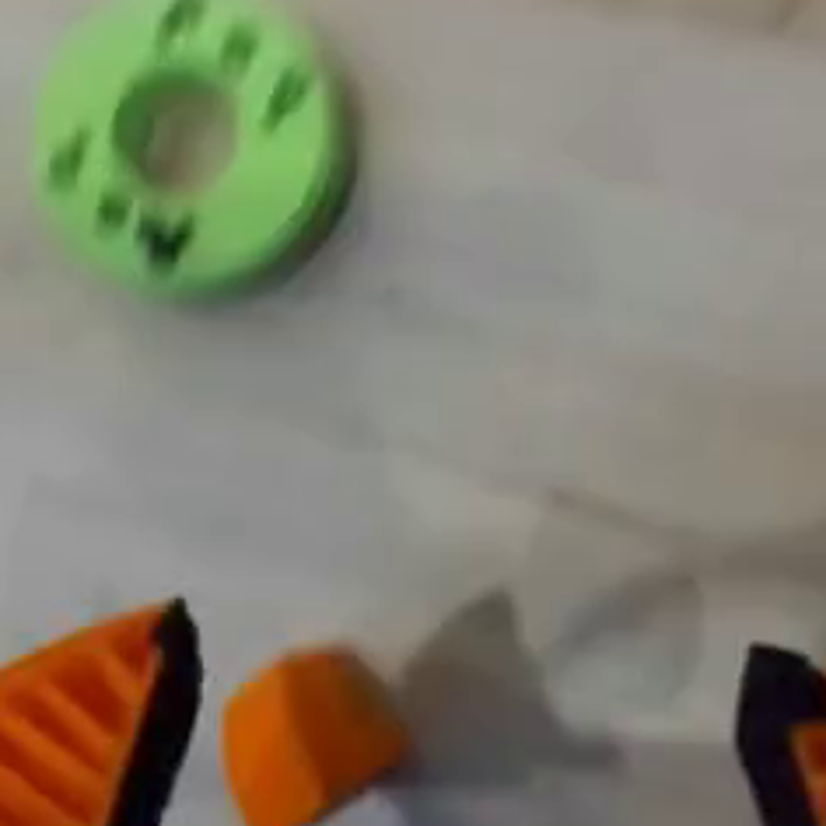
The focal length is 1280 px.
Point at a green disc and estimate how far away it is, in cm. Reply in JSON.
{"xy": [197, 162], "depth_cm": 36.3}
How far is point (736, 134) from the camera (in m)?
0.338
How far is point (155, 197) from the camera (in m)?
0.353
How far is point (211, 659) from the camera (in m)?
0.364
